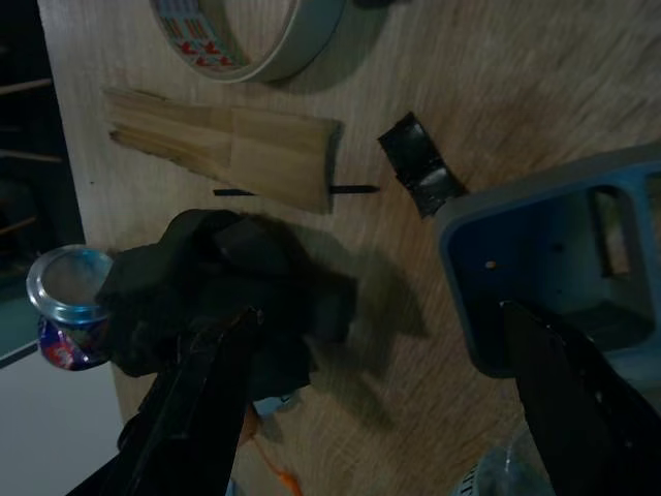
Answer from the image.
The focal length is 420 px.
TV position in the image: not in the image
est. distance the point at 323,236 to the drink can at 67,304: 21.3 centimetres
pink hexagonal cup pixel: pink hexagonal cup not visible
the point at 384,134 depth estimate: 16.1 centimetres
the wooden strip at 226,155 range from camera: 21.2 centimetres
